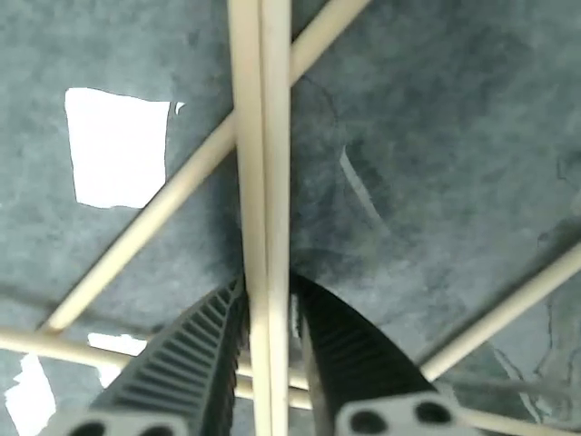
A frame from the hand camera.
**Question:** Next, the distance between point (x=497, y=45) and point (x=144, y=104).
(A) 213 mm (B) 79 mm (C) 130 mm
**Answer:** B

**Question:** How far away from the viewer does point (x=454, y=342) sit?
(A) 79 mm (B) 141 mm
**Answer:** B

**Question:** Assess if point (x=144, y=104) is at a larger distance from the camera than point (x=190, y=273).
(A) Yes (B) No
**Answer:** B

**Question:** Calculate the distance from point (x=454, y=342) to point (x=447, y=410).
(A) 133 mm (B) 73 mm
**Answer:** B

